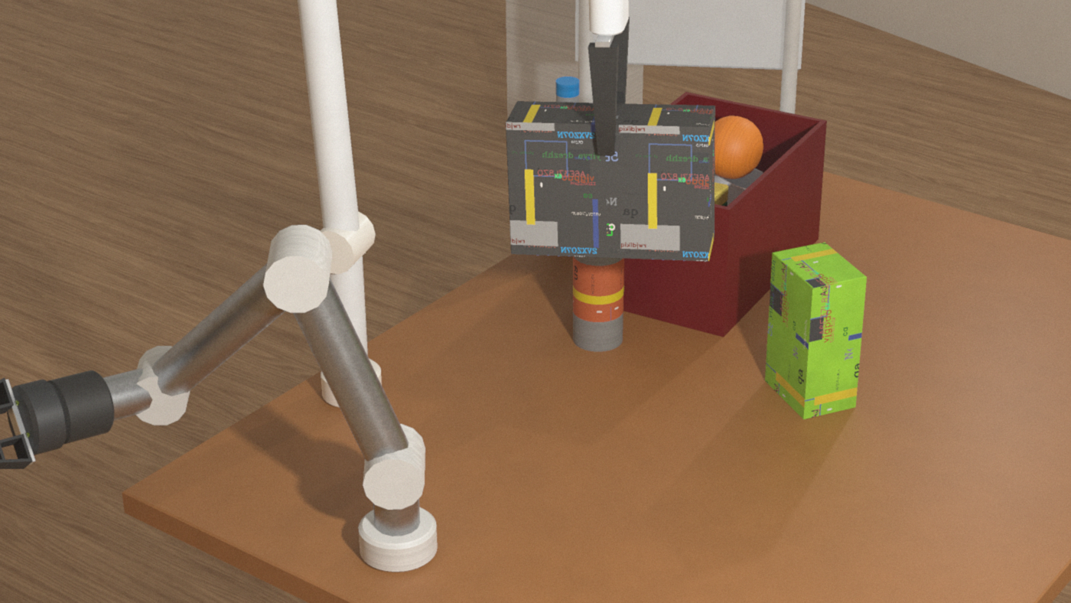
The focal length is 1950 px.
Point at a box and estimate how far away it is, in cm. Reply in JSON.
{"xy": [616, 190], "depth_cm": 196.0}
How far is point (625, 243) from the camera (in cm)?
198.2
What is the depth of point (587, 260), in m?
2.268
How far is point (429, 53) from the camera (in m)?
5.229
